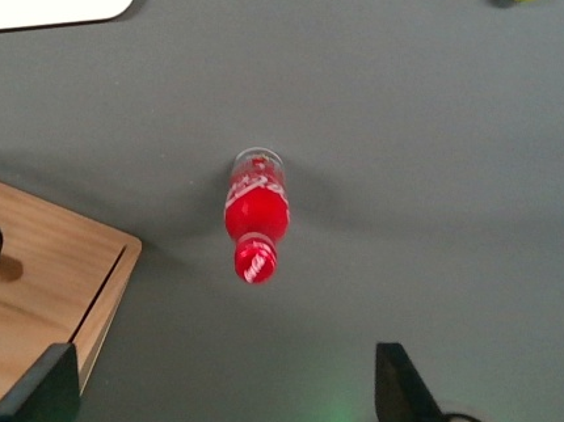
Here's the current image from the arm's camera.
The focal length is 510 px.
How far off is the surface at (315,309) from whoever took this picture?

0.573 m

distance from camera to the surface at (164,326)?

0.572 m

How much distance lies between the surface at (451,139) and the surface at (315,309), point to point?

0.233 m

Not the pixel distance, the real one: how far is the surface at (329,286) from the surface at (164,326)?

0.191 m

